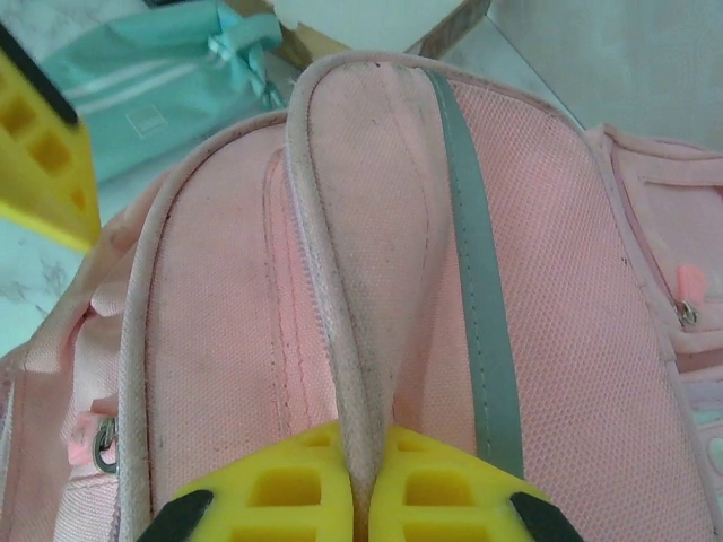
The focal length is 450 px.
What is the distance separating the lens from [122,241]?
0.147m

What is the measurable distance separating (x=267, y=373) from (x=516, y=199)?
0.315 ft

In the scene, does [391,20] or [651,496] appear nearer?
[651,496]

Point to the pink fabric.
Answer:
[373, 226]

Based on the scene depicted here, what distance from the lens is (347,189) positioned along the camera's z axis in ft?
0.355

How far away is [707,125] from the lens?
338mm

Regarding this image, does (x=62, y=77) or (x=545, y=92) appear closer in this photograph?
(x=62, y=77)

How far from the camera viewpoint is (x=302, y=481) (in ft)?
0.234

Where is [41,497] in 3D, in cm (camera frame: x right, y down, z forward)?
(-9.9, 6.9, 13.7)

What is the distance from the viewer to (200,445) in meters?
0.096

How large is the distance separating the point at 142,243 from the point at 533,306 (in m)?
0.111

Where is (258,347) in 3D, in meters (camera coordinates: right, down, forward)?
(-0.025, 0.018, 0.109)

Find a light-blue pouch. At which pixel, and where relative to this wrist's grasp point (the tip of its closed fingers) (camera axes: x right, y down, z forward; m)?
(159, 68), offset (-0.164, -0.204, 0.265)

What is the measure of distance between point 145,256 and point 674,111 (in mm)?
413

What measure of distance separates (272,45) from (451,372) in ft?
1.211

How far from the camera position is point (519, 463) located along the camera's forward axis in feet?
0.361

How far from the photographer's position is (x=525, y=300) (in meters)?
0.132

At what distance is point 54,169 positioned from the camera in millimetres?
134

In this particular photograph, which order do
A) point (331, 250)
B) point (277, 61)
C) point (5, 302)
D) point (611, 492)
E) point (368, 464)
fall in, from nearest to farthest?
point (368, 464), point (331, 250), point (611, 492), point (5, 302), point (277, 61)
